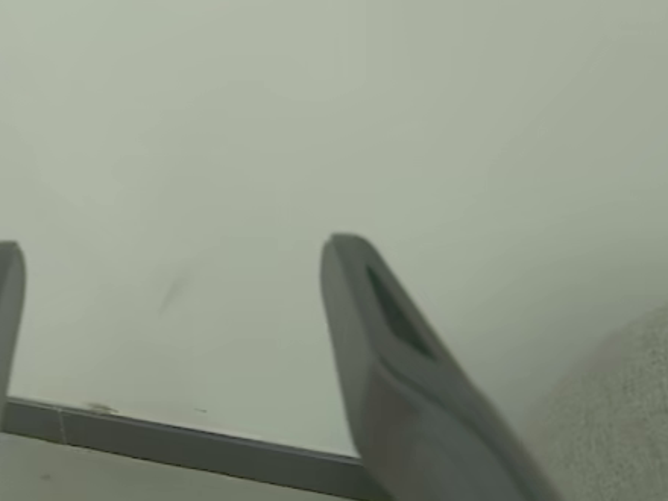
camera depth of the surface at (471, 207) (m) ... 0.444
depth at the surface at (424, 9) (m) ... 0.380
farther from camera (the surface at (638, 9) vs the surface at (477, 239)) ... surface at (477, 239)
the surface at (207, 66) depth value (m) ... 0.403
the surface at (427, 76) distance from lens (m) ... 0.400
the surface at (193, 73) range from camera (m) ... 0.406
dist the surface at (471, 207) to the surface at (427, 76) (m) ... 0.082
